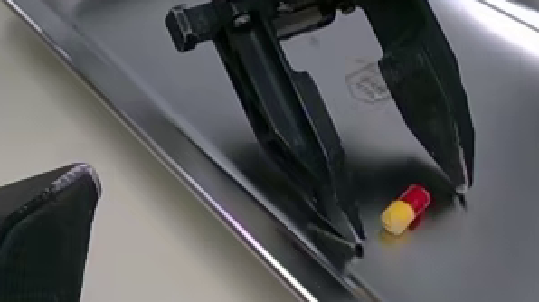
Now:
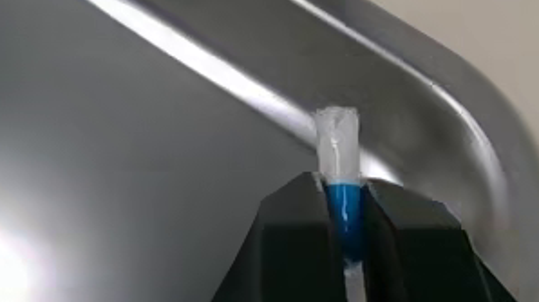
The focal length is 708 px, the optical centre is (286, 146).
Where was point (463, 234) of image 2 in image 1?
on the gripper
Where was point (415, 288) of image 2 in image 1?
on the gripper
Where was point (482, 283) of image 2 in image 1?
on the gripper
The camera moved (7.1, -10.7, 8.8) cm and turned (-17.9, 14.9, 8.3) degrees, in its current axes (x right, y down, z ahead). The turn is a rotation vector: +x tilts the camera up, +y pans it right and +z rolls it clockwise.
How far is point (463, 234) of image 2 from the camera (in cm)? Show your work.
Same point in image 1: it moves with the camera, so can't triangulate
Depth by eye ≈ 7.8 cm
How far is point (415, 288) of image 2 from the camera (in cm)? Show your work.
Same point in image 1: it moves with the camera, so can't triangulate
Depth by eye ≈ 7.0 cm
